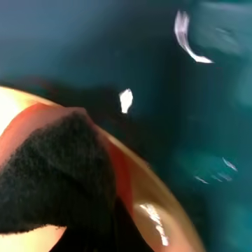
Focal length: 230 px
Input: Any idea how far pixel (99, 152) is from the sponge @ (48, 174) in mm?
Output: about 18 mm
Input: Along the viewing direction, how far away is the sponge @ (48, 174) in mm?
Output: about 68 mm
Input: So how far is pixel (233, 63) from pixel (134, 61) in mm?
Output: about 37 mm
Input: Measure the straight-line distance from pixel (141, 142) to pixel (179, 208). Measure in mm.
Output: about 35 mm
Input: pixel (99, 152) further from lens than pixel (179, 208)
Write 1 for yes and 0 for no.
Output: 0
Input: what depth is pixel (215, 222) at
Measure in mm.
Output: about 107 mm
Input: distance camera pixel (134, 61)
Measure in mm.
Output: about 93 mm
